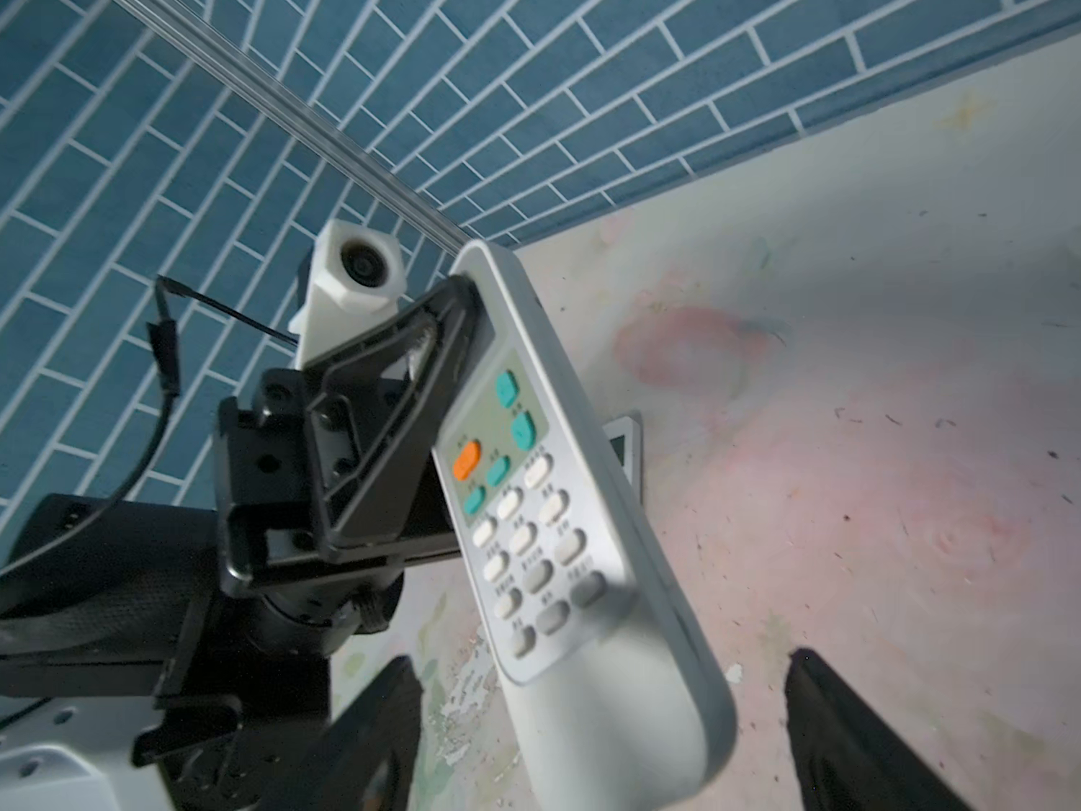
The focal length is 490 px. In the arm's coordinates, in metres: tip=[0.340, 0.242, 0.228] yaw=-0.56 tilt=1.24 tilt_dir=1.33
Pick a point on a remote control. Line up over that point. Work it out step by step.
Remote control: pixel (614, 686)
Going straight down, the gripper lands at: (607, 682)
Error right in the image ≈ 0.001 m
Error up in the image ≈ -0.001 m
Image right, in the arm's axes = (cos(yaw), sin(yaw)) = (cos(-0.56), sin(-0.56)) = (0.847, -0.531)
Image up, in the arm's axes = (-sin(yaw), cos(yaw)) = (0.531, 0.847)
Move = error right * image right + error up * image up = 0.001 * (0.847, -0.531) + (-0.001) * (0.531, 0.847) = (0.000, -0.001) m
New position = tip + move = (0.340, 0.242) + (0.000, -0.001) = (0.340, 0.241) m
Length of the move = sqrt(0.000^2 + (-0.001)^2) = 0.001 m
Lined up already (within 0.02 m)? 0.001 < 0.02, so yes
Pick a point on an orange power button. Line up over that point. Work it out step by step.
Orange power button: pixel (470, 455)
Going straight down, the gripper lands at: (607, 682)
Error right in the image ≈ -0.031 m
Error up in the image ≈ 0.053 m
Image right, in the arm's axes = (cos(yaw), sin(yaw)) = (cos(-0.56), sin(-0.56)) = (0.847, -0.531)
Image up, in the arm's axes = (-sin(yaw), cos(yaw)) = (0.531, 0.847)
Move = error right * image right + error up * image up = -0.031 * (0.847, -0.531) + 0.053 * (0.531, 0.847) = (0.002, 0.061) m
New position = tip + move = (0.340, 0.242) + (0.002, 0.061) = (0.342, 0.303) m
Length of the move = sqrt(0.002^2 + 0.061^2) = 0.061 m
Lined up already (within 0.02 m)? 0.061 >= 0.02, so no
